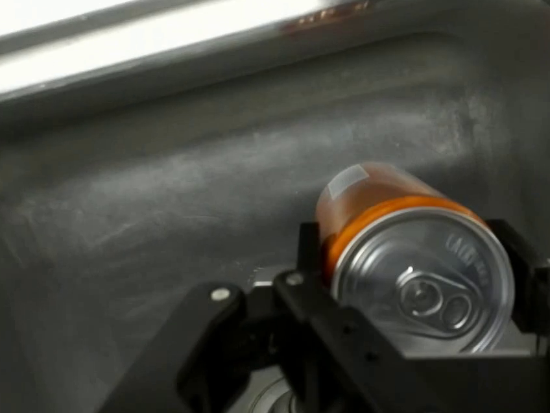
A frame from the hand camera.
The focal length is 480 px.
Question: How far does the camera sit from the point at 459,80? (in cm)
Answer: 27.5 cm.

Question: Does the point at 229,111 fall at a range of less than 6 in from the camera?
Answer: No.

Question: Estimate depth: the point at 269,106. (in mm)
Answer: 292 mm.

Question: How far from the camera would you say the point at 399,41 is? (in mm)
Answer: 272 mm.

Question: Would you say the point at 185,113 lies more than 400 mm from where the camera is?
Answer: No.

